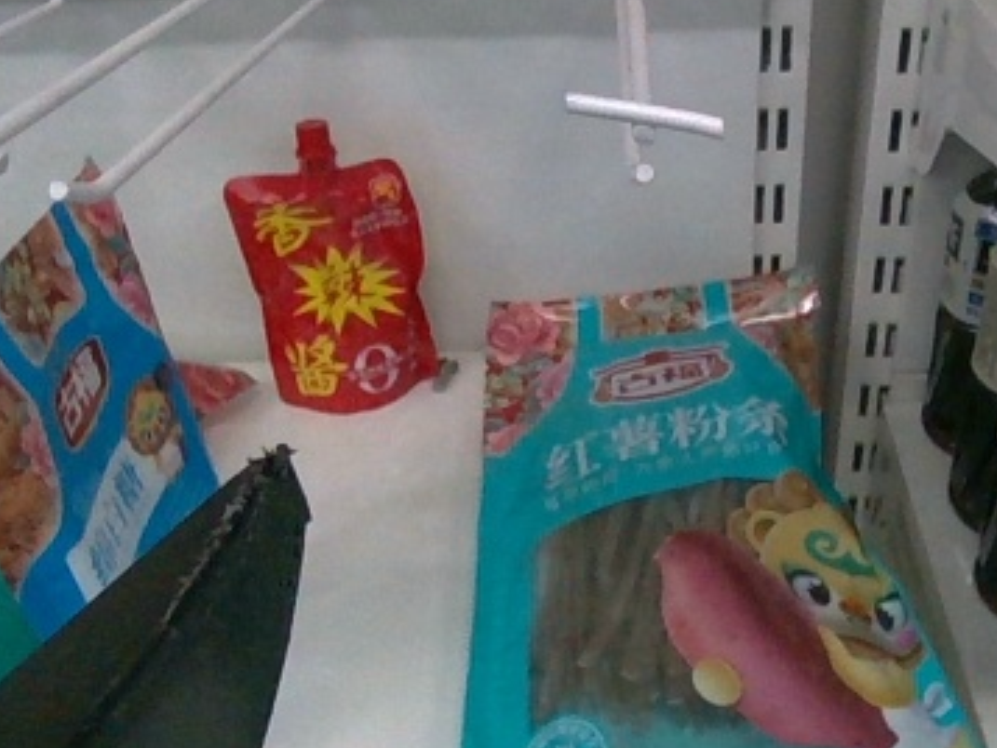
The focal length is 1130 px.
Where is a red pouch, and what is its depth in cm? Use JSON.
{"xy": [330, 235], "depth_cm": 60.3}
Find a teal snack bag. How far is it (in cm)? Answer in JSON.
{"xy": [716, 704], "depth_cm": 42.0}
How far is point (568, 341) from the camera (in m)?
0.664
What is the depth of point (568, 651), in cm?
46.0
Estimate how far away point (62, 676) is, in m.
0.072
